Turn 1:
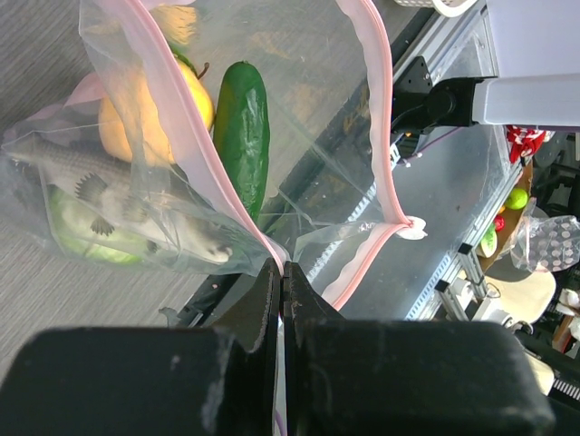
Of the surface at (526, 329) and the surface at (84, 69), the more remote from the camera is the surface at (526, 329).
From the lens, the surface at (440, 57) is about 62.1 cm away.
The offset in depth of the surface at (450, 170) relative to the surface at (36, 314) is 40.6 cm.
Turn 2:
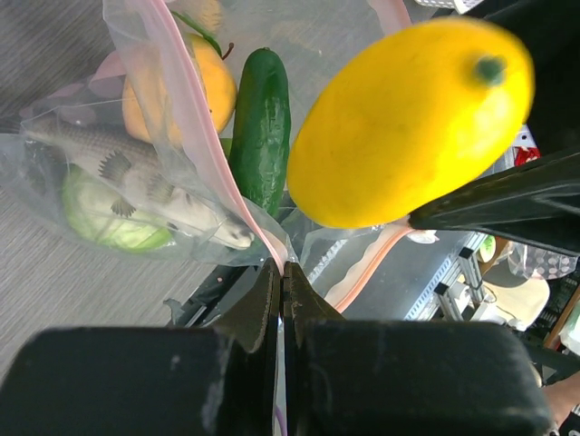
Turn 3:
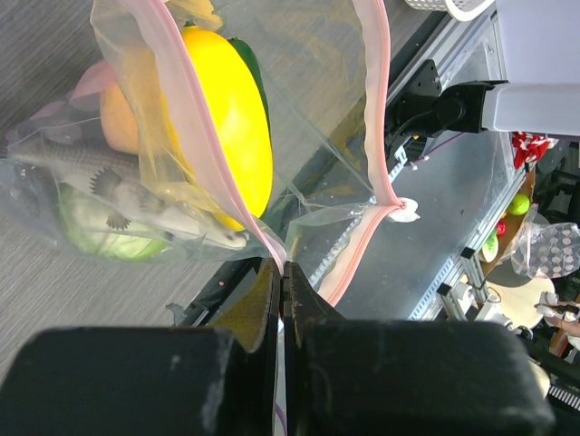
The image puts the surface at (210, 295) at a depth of 47.2 cm.
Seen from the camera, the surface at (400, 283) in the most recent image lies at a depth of 74.2 cm.
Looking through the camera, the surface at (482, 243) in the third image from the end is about 122.4 cm away.
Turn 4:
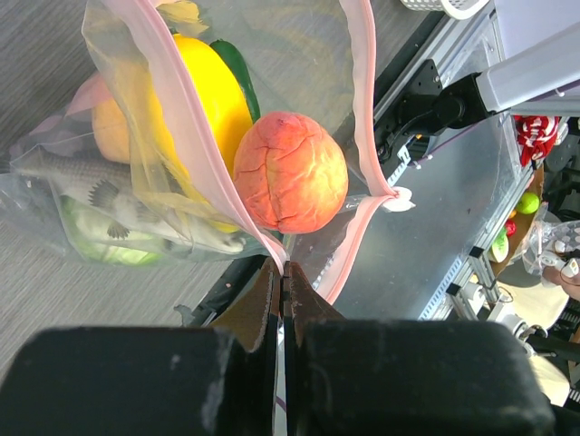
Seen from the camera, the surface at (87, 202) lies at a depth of 27.6 cm.
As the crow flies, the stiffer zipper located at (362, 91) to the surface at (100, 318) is 35.9 cm.
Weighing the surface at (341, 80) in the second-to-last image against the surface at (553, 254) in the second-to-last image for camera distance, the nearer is the surface at (341, 80) in the second-to-last image.
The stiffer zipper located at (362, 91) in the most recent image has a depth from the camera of 18.4 cm.
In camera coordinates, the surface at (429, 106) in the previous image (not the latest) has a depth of 52.4 cm.
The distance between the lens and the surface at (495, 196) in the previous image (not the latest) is 90.4 cm.
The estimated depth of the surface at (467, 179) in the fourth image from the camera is 77.4 cm.
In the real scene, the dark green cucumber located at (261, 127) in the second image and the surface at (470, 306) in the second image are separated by 98.3 cm, point to point.
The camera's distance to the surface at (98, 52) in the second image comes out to 30.4 cm.
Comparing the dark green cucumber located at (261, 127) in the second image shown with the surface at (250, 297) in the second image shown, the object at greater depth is the dark green cucumber located at (261, 127) in the second image shown.
